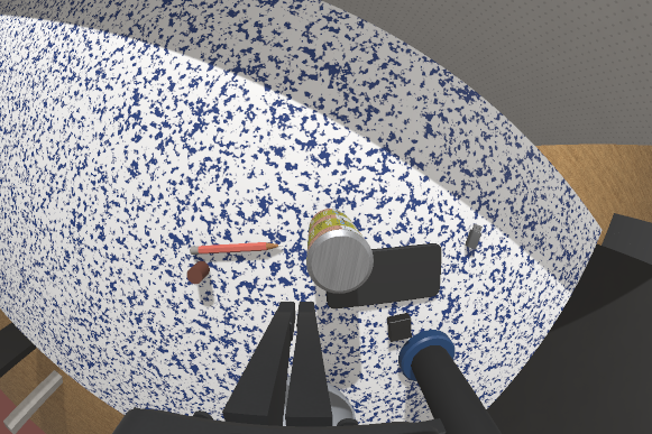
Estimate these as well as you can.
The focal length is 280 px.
Query: What planar nudge makes the fingers point straight at the can @ (337, 252) in centimeters? Round it. Write numbers in words.
Result: Three centimetres right, then one centimetre up
Query: State the gripper-frame displacement from the fingertips to the block @ (400, 326). I need it in centimeters. Round it. Write numbers in words.
Result: Twelve centimetres right, then thirteen centimetres down, then nineteen centimetres forward
Query: Fingertips to the cap @ (198, 273), what's the distance in centimeters? Round it. Write numbers in words.
Result: Twenty-two centimetres
Query: up or down, tool frame, gripper line to the spot at pixel (287, 224), how far
I need it in centimeters. Round it. Write numbers in words.
Result: One centimetre up
Query: Tell me whether the hand should shift up or down, as the wrist camera sees it, to point at the spot at pixel (366, 94).
Result: Up
